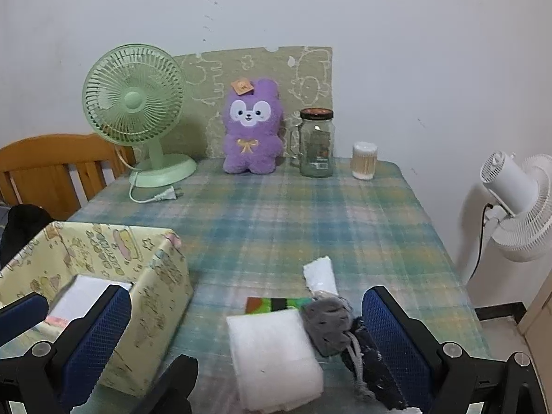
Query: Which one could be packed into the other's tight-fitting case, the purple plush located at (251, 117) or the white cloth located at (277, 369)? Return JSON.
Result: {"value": "the white cloth"}
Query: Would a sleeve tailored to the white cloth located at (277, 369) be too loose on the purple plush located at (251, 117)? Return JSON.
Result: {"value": "no"}
